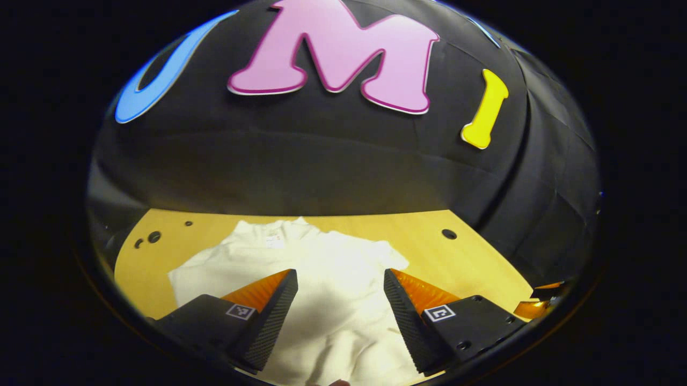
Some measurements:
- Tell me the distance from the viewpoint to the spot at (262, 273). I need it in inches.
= 10.3
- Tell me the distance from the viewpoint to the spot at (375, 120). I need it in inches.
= 10.7
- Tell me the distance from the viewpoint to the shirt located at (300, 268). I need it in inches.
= 11.3
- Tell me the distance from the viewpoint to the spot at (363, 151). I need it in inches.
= 12.4
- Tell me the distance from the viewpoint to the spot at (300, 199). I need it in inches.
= 14.8
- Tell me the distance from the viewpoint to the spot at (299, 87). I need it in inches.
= 7.9
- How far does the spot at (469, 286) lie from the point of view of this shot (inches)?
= 10.4
